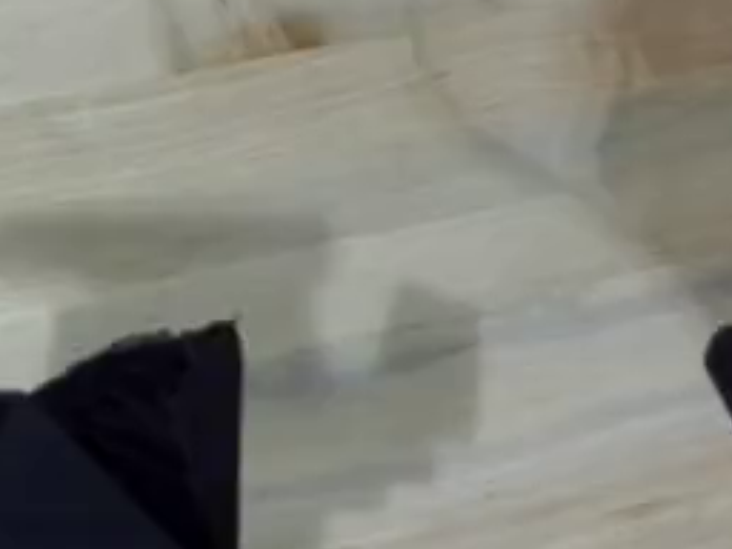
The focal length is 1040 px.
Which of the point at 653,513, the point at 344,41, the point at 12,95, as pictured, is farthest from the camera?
the point at 653,513

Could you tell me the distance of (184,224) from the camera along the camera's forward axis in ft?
1.569

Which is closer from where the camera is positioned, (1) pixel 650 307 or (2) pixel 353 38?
(2) pixel 353 38

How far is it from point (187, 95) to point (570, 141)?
18.7 centimetres

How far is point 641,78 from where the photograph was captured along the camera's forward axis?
0.531 m

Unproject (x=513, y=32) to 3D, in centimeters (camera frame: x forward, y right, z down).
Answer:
(51.6, 7.0, -11.7)

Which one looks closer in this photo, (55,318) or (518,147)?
(55,318)

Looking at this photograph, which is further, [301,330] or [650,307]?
[650,307]

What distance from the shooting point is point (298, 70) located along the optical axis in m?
0.492

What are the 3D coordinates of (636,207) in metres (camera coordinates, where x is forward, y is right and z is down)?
(0.530, 0.131, -0.033)

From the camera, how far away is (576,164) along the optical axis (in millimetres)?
523

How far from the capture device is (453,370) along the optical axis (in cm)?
50.8

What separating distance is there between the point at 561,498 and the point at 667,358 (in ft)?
0.284

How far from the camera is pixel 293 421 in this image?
489 millimetres

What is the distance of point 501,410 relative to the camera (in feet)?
1.683

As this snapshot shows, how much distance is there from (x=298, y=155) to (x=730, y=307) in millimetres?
228

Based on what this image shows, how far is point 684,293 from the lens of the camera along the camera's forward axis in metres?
0.535

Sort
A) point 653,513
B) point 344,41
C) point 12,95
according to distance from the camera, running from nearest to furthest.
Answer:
point 12,95
point 344,41
point 653,513

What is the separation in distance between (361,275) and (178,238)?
0.089 meters

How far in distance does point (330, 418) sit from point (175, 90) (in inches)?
6.72

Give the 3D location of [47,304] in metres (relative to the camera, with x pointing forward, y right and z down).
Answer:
(0.463, -0.146, 0.014)

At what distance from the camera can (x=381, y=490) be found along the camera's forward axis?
19.64 inches

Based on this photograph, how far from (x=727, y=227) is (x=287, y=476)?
250mm
